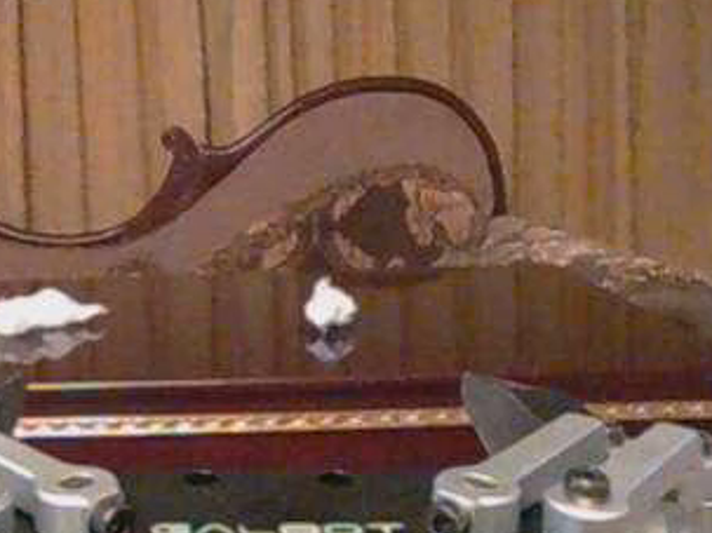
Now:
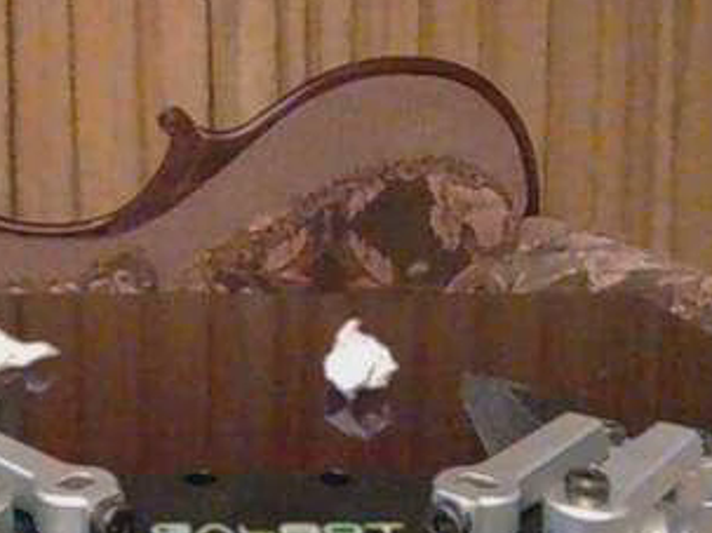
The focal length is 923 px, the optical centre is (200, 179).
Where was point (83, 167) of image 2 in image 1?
[92, 185]
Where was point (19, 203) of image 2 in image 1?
[35, 218]
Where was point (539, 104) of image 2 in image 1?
[505, 116]
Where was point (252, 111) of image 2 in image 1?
[246, 128]
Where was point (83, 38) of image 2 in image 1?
[89, 67]
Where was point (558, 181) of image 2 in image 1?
[524, 185]
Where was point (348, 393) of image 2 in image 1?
[322, 330]
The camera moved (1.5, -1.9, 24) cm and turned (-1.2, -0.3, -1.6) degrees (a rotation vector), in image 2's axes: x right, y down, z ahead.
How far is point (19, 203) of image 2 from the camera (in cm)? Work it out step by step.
Match in image 1: (35, 218)
Lens distortion: small
With the camera's turn undone = (35, 218) rotated by (1.2, 0.3, 1.6) degrees = (39, 194)
Disparity in x = 39 - 19 = 20 px
Pixels from centre = 39 - 200 = -161 px
Depth = (focal length * move right - pixels from centre * move ahead) / disparity = (923 * 1.5 - (-161) * 24) / 20 = (1384.5 - (-3864)) / 20 = 5248.5 / 20 = 262.4 cm
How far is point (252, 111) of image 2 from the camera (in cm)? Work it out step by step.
Match in image 1: (246, 128)
Lens distortion: small
With the camera's turn undone = (246, 128) rotated by (1.2, 0.3, 1.6) degrees = (253, 110)
Disparity in x = 253 - 252 = 1 px, too small to triangulate
Depth: about 257.6 cm
